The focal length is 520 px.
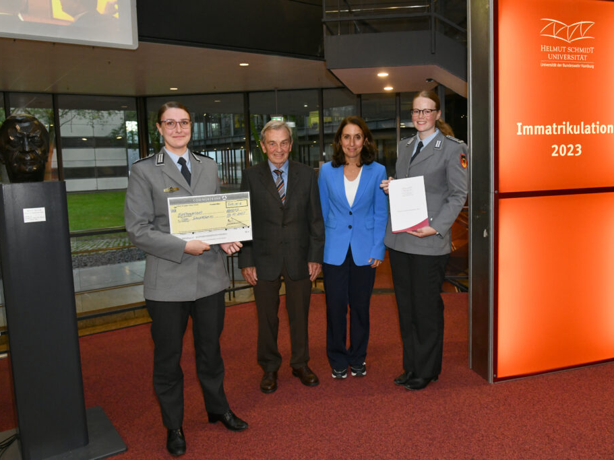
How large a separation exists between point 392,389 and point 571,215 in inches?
63.1

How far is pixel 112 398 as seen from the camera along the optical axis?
3.31 m

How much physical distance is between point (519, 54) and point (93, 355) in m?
3.75

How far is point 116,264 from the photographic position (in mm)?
7361

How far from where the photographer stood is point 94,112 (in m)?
11.3

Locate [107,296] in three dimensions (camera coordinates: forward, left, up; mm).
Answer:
(5608, 2147, -719)

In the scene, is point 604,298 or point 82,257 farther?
point 82,257

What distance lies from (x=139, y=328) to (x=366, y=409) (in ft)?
8.50

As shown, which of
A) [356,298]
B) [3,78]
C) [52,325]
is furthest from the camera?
[3,78]

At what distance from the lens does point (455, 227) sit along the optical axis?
19.3 feet

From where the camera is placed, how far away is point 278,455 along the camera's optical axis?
253 cm

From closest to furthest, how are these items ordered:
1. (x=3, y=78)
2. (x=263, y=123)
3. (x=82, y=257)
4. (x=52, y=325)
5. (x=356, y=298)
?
(x=52, y=325)
(x=356, y=298)
(x=82, y=257)
(x=3, y=78)
(x=263, y=123)

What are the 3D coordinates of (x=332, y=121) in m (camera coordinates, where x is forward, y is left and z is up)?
(11.31, -0.57, 2.38)

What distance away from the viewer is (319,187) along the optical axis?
10.8ft

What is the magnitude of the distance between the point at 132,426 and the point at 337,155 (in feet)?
6.50

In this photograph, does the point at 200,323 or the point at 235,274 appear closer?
the point at 200,323

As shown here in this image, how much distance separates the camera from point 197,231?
2485 millimetres

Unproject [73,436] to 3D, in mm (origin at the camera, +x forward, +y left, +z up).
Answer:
(2631, 1176, -1041)

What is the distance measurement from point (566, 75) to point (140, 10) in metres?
5.27

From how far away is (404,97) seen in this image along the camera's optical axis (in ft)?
34.2

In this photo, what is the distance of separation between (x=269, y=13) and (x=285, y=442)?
6597mm

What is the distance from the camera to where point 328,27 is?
22.5ft

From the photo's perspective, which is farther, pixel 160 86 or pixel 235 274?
pixel 160 86
